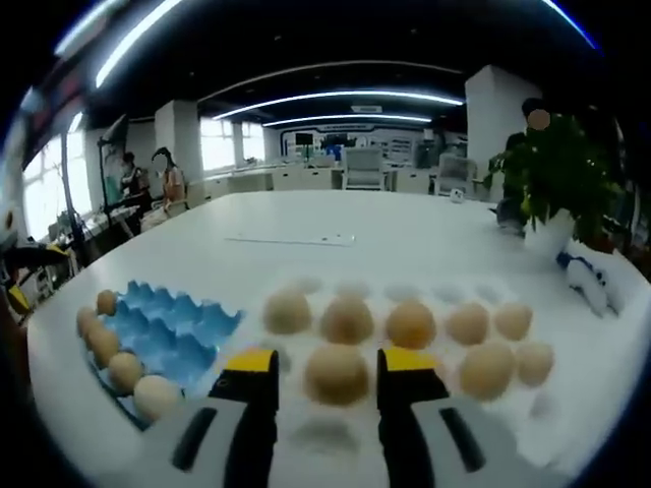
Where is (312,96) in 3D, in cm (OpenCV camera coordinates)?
(-35.1, -351.8, 390.8)

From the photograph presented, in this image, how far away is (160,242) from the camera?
45.5 cm

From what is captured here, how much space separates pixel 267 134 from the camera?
5.67 metres

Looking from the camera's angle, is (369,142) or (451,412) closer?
(451,412)

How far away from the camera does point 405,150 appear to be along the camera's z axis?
5.63 metres

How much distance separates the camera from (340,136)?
4.88 m

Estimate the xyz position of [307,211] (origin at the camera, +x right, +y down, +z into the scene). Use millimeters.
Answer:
(-59, -113, 608)

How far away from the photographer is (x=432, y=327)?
14.1 centimetres

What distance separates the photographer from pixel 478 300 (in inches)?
6.96

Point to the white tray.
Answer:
(544, 407)

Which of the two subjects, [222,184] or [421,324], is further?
[222,184]

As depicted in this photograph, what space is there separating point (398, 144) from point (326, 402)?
6.74 metres

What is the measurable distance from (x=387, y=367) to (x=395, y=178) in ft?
8.40

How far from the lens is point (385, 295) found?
0.20m

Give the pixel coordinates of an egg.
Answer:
[337, 373]

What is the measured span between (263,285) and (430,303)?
0.21m

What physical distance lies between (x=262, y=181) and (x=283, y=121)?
343.3cm

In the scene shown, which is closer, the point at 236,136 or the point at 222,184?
the point at 222,184

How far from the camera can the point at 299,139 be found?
4996mm
